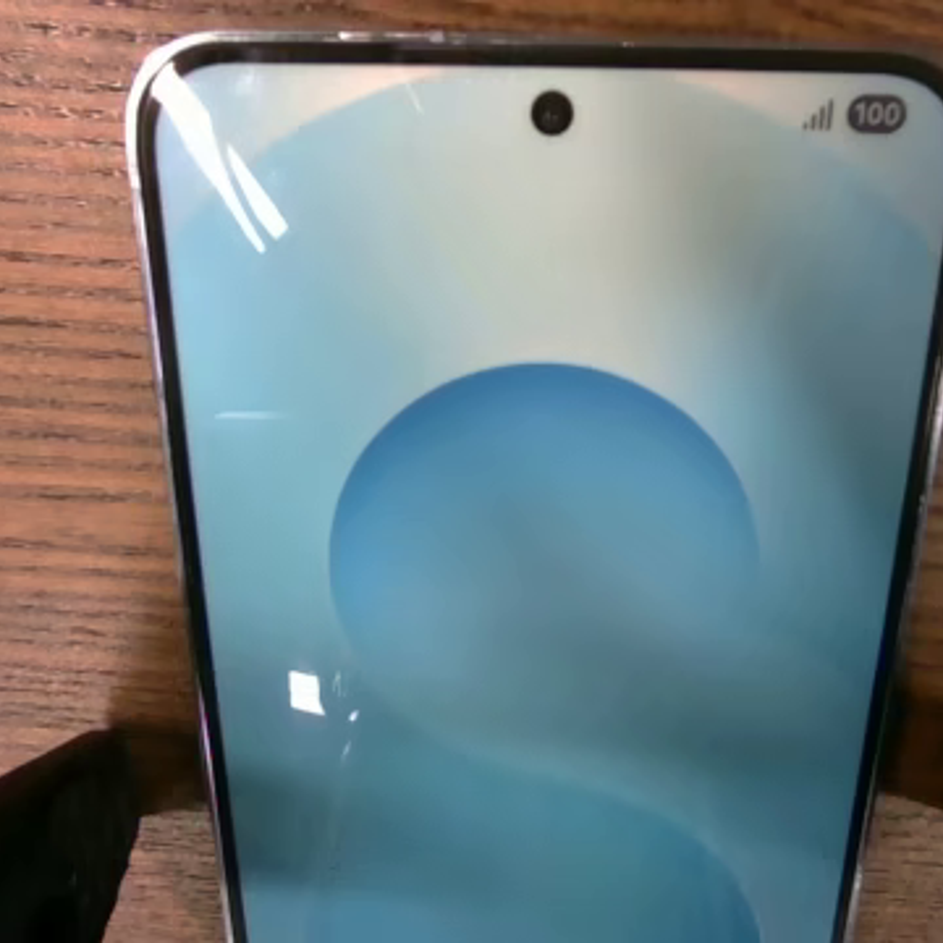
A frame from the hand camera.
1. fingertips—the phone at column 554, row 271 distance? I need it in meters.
0.055 m
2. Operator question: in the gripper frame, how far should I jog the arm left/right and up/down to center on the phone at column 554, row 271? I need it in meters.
right: 0.001 m and up: 0.055 m
